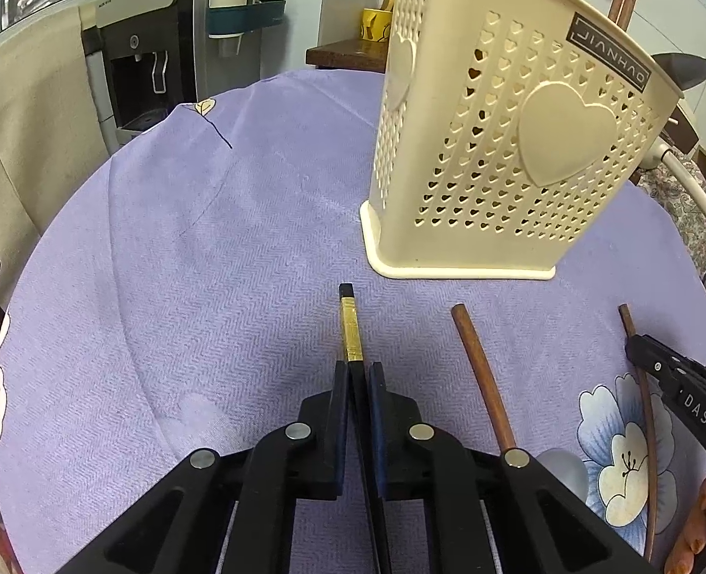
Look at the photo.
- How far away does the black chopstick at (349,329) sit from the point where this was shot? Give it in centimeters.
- Around 13.7 cm.
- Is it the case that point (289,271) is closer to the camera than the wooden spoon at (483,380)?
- No.
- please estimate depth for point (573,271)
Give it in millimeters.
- Around 189 mm.
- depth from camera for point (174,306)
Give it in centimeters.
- Around 13.6 cm.
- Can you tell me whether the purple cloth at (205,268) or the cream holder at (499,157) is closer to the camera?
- The cream holder.
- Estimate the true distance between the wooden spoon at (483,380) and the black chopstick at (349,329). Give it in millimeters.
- Around 67 mm.
